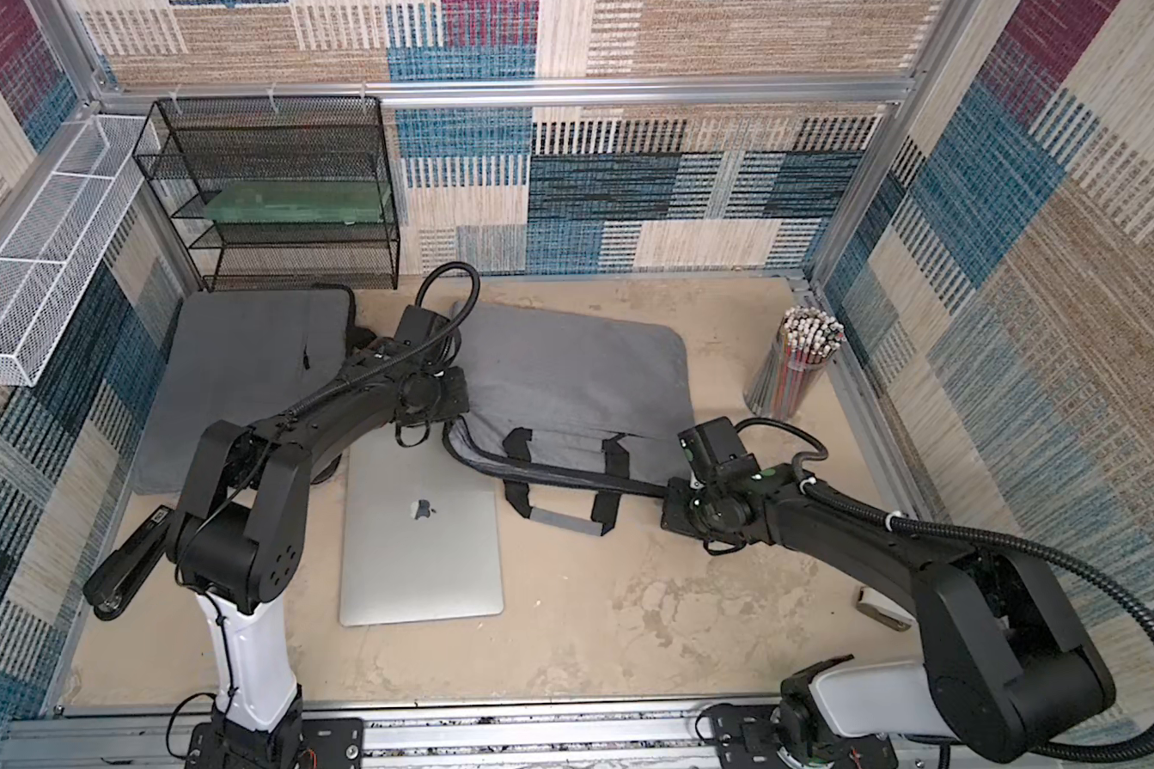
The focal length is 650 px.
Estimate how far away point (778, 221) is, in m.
1.186
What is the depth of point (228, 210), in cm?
94.4
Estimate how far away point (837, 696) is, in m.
0.623
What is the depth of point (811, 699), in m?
0.657
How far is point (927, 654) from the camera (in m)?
0.470
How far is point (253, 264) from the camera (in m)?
1.216
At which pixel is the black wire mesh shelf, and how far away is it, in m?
(264, 195), 0.997 m
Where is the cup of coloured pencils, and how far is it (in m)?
(807, 340), 0.902 m
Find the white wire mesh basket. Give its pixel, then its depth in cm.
(2, 326), 71.9 cm
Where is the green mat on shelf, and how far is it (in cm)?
(235, 200), 100.7 cm
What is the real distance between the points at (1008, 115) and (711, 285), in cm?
50.9
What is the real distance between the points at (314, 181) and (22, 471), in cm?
59.2
